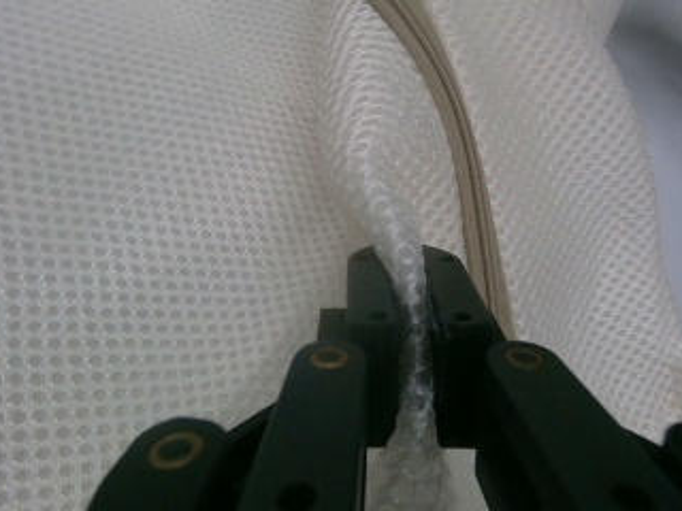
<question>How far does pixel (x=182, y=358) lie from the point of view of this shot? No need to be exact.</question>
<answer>Roughly 0.11 meters from the viewpoint.</answer>
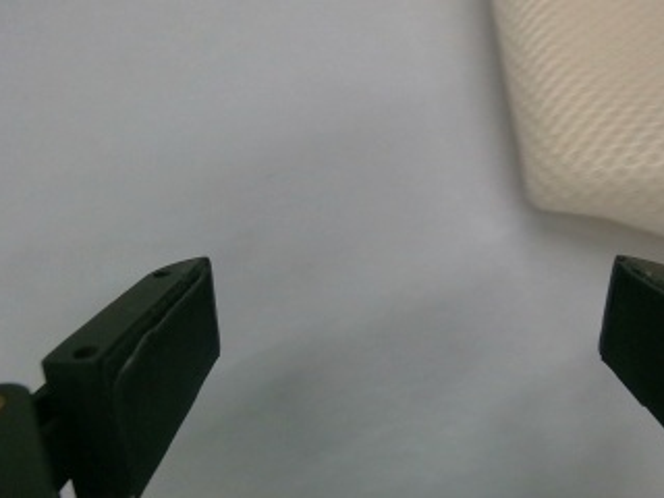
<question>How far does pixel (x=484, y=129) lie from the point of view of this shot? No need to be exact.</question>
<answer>Roughly 0.18 meters from the viewpoint.</answer>
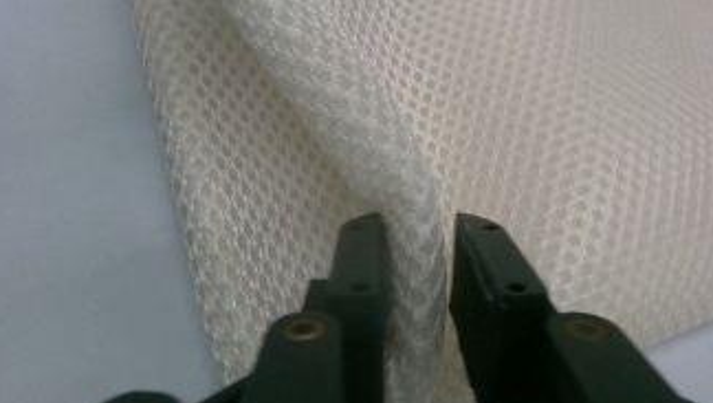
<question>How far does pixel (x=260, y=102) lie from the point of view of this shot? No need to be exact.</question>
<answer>Roughly 0.14 meters from the viewpoint.</answer>
